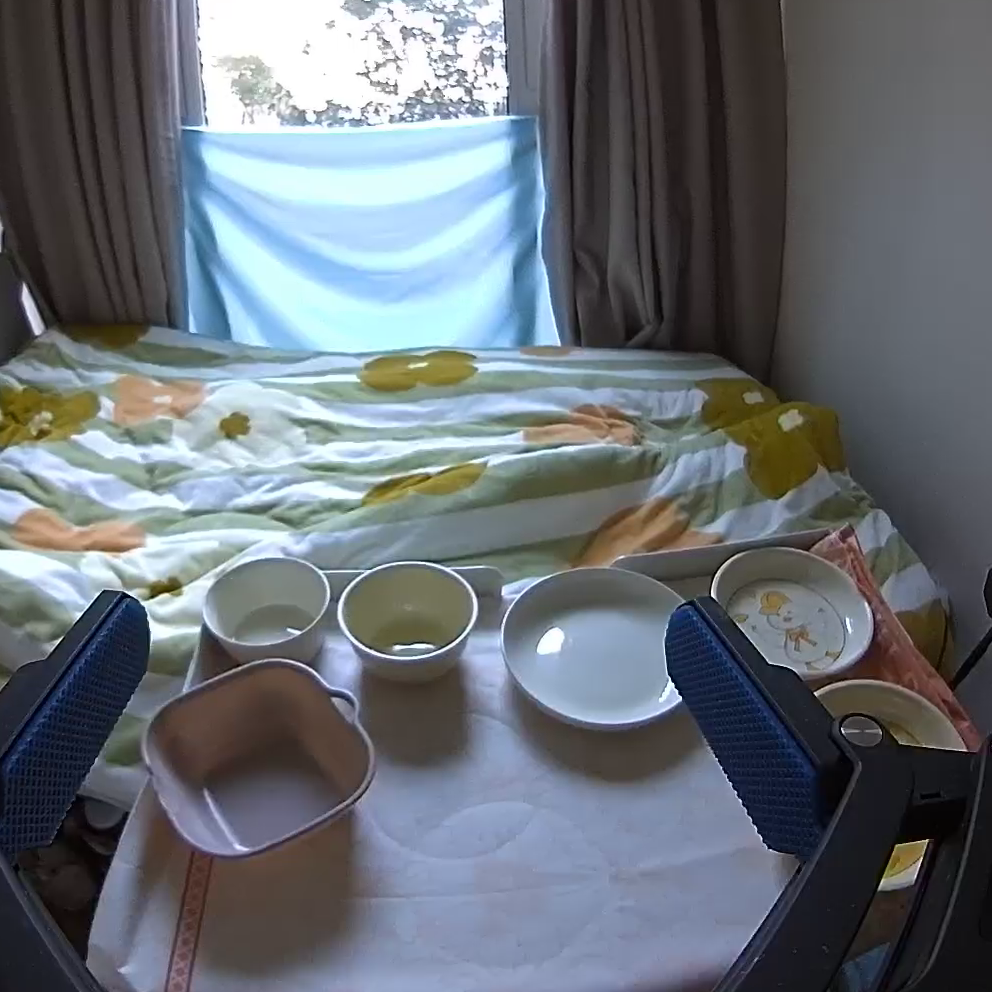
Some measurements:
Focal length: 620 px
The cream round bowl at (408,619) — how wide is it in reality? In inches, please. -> 4.4 inches
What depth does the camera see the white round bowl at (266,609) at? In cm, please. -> 54.4 centimeters
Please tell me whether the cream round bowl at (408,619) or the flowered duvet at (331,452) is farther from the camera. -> the flowered duvet
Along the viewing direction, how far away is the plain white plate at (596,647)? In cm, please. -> 50.0 centimeters
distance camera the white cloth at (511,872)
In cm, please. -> 32.3 centimeters
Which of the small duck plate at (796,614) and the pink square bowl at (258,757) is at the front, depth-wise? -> the pink square bowl
